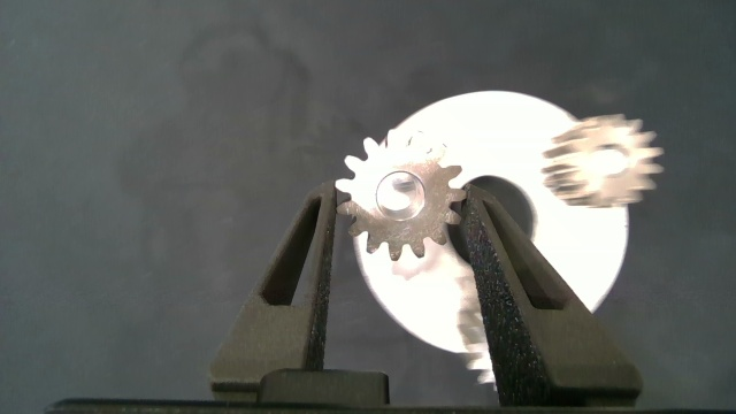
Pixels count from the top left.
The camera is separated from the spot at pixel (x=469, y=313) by 195 mm.
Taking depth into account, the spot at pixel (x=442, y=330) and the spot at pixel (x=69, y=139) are 228 mm apart.
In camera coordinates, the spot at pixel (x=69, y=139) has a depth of 204 mm.
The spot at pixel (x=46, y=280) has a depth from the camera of 204 mm.
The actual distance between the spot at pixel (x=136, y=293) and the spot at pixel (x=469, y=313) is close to 181 mm.
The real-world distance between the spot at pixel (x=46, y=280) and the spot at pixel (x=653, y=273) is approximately 333 mm.
